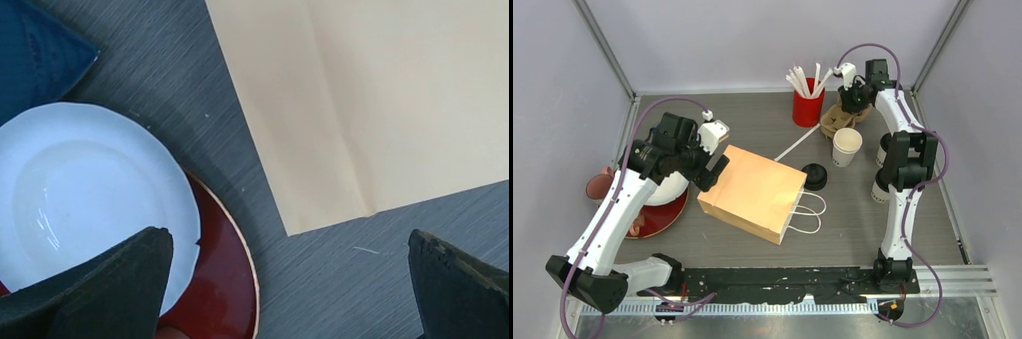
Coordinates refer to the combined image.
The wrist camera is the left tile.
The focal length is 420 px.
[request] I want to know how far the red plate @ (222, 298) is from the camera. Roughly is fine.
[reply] Roughly 0.40 m.
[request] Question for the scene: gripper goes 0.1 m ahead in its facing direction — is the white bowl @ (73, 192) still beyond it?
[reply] Yes.
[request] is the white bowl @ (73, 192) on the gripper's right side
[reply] No.
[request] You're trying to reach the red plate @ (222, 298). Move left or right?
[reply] Left.
